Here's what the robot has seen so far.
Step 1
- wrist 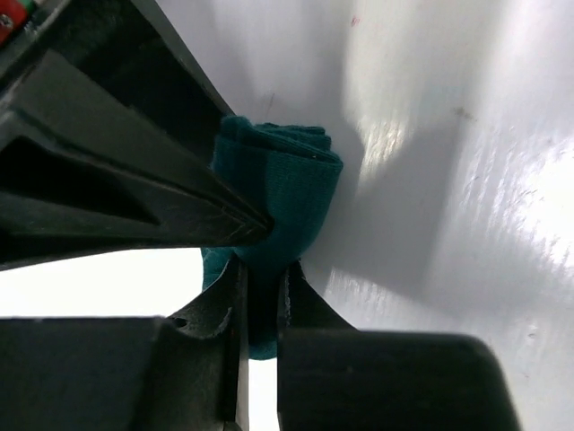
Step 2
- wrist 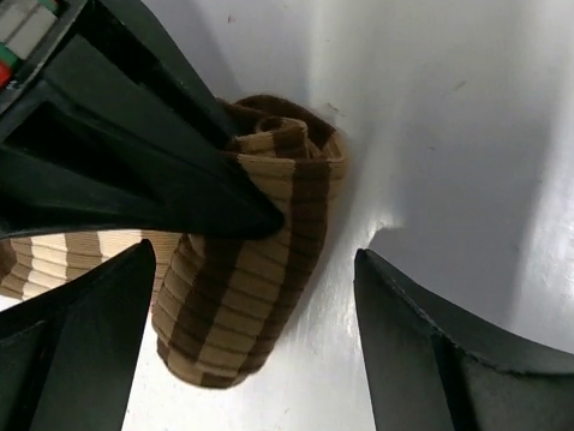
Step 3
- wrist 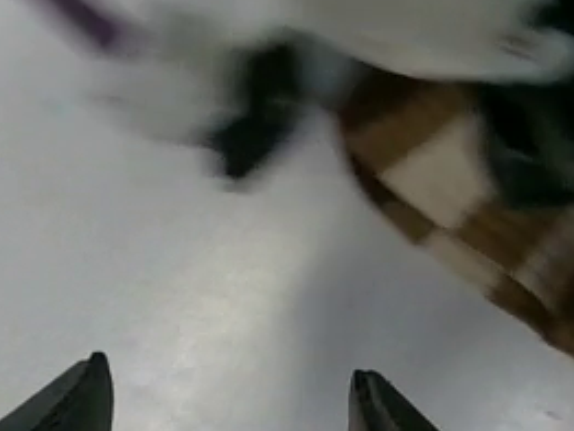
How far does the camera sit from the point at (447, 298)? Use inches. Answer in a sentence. Its depth is about 10.5 inches.
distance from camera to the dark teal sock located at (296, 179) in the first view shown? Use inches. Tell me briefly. 4.5 inches.
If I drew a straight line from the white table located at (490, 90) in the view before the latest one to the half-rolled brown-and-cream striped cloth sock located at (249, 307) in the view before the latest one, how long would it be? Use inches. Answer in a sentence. My estimate is 3.8 inches.
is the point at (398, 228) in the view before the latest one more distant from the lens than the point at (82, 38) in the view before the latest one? yes
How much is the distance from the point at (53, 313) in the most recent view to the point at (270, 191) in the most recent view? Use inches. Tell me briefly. Just about 3.3 inches.
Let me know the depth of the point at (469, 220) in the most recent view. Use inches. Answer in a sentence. Its depth is about 10.1 inches.
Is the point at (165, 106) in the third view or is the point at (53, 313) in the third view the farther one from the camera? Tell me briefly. Farther: the point at (53, 313) in the third view
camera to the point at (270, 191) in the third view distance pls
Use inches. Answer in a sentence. The depth is 10.8 inches.
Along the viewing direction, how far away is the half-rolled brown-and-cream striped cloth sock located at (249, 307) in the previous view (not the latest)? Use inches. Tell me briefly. 5.9 inches or so.
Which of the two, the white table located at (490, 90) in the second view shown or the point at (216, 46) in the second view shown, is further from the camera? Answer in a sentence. That's the point at (216, 46) in the second view shown.
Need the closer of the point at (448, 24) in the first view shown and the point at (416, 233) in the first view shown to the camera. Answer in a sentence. That would be the point at (448, 24) in the first view shown.
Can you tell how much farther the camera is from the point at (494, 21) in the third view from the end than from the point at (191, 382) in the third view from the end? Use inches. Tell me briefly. Estimated 2.5 inches.
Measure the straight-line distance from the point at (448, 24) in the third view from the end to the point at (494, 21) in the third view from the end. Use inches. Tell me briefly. Roughly 0.5 inches in a straight line.
